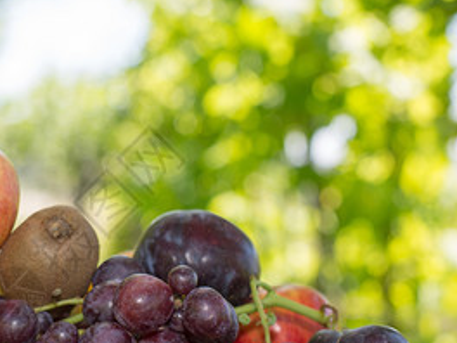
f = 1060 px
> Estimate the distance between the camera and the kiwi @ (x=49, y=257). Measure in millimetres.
~511 millimetres
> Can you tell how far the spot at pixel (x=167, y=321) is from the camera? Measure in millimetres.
~482 millimetres
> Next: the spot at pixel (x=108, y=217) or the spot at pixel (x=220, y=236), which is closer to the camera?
The spot at pixel (x=220, y=236)
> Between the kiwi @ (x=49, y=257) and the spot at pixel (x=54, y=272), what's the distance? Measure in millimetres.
~8 millimetres
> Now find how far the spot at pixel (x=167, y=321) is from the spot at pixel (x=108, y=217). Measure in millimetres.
~136 millimetres
